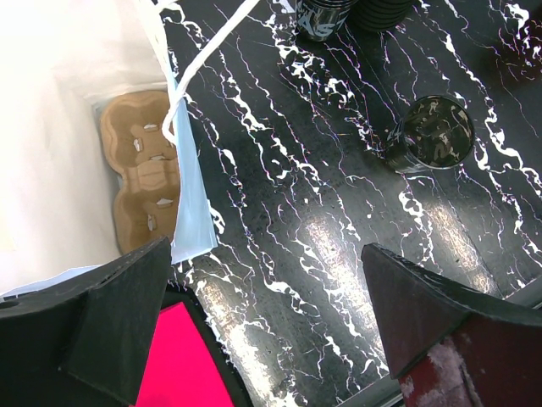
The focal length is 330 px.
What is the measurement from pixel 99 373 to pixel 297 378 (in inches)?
15.79

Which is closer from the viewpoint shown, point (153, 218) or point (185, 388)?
point (185, 388)

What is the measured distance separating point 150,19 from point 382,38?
0.401 m

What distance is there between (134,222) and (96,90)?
6.42 inches

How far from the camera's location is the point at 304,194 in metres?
0.458

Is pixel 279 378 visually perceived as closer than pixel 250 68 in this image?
Yes

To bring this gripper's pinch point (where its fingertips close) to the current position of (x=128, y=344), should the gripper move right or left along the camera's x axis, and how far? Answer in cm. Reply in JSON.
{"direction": "left", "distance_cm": 4.4}

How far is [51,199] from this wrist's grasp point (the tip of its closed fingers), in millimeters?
240

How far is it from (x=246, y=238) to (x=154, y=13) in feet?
0.993

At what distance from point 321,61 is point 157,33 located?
335 mm

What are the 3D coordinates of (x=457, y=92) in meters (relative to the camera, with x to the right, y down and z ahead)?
(0.276, -0.169, 0.486)

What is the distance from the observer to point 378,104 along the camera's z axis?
477mm

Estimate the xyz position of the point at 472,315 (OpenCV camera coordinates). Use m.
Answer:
(0.044, 0.024, 0.071)

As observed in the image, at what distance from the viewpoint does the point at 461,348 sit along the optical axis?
0.075 meters

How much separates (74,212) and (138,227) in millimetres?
103

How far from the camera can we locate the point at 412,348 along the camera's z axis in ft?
0.327

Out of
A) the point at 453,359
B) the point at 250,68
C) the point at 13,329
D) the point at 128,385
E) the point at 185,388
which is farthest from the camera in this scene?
the point at 250,68

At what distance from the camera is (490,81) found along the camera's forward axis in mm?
491

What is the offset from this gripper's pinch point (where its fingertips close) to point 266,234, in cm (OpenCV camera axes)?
(-0.6, 1.9, 30.1)

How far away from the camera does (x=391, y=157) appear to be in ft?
1.455

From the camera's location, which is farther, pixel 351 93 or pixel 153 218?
pixel 351 93

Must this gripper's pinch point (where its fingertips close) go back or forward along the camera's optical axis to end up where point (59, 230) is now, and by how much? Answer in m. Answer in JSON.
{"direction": "forward", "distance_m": 0.141}

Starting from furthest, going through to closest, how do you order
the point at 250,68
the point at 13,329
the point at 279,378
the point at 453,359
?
the point at 250,68 > the point at 279,378 > the point at 453,359 > the point at 13,329

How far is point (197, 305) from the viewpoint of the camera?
0.436 meters

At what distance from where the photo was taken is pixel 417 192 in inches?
18.44

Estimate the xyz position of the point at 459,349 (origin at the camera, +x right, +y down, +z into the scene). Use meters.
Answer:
(0.043, 0.033, 0.076)

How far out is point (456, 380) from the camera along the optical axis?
0.252 ft
